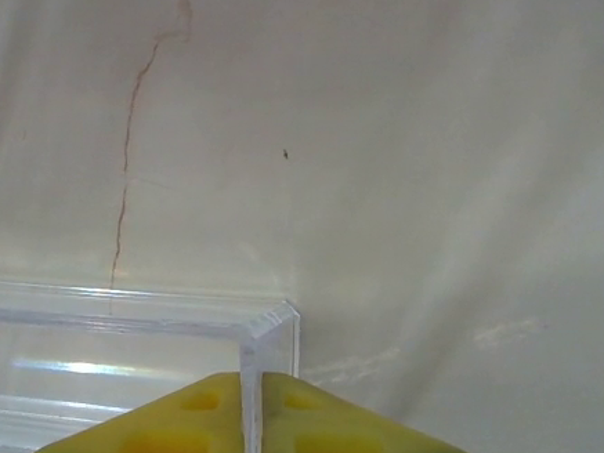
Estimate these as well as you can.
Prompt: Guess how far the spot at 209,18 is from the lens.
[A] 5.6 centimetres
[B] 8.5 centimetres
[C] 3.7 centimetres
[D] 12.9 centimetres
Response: [D]

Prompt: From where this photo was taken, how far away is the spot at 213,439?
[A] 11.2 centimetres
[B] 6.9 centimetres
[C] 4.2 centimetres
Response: [B]

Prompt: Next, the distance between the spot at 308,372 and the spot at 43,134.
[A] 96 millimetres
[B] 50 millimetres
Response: [A]

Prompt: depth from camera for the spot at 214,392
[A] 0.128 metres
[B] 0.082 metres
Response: [B]

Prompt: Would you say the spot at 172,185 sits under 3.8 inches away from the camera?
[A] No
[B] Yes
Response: [A]

